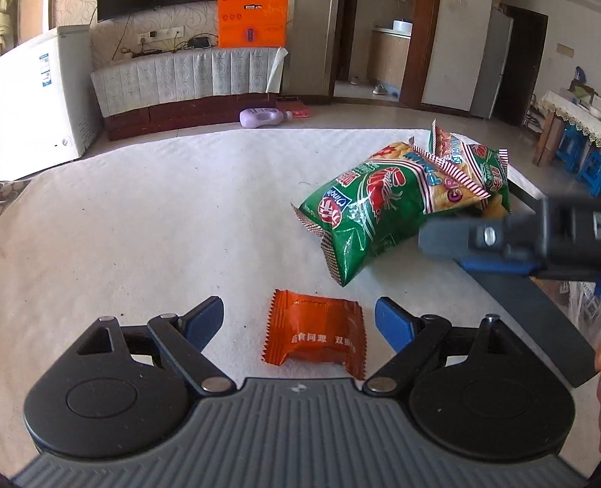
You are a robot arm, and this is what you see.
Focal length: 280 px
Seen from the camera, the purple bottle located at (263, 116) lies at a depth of 1616 mm.
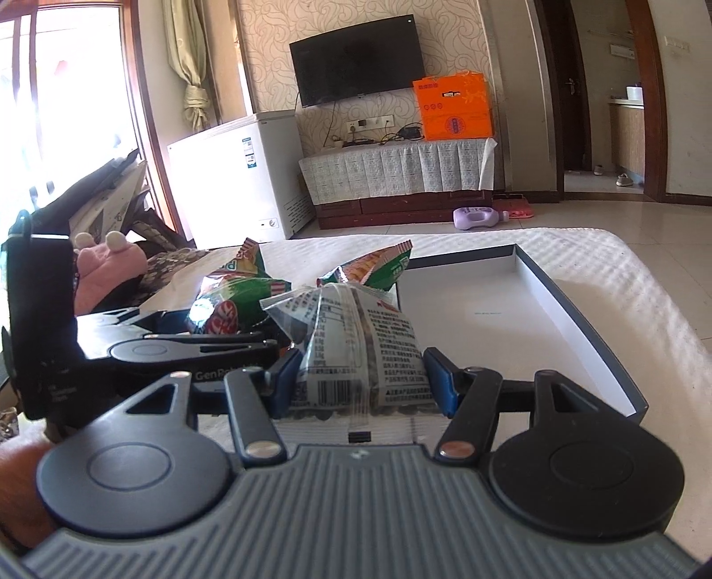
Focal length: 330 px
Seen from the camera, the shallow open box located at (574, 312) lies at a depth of 270 mm.
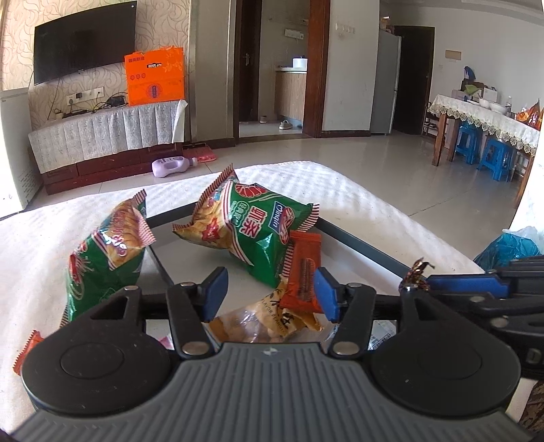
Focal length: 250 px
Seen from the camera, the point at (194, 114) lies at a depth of 2027 mm.
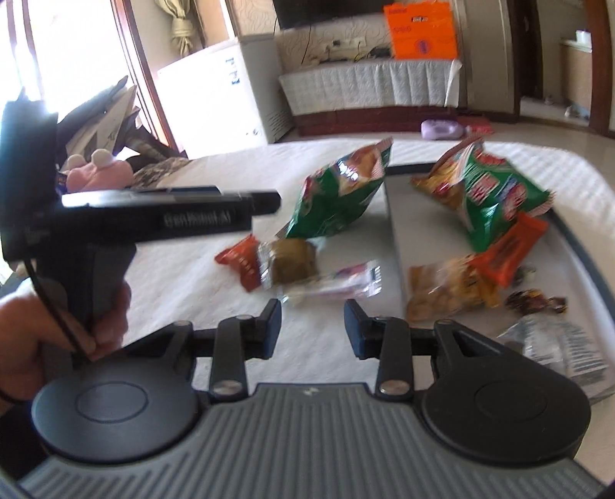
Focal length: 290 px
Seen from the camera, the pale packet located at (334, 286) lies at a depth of 238 mm.
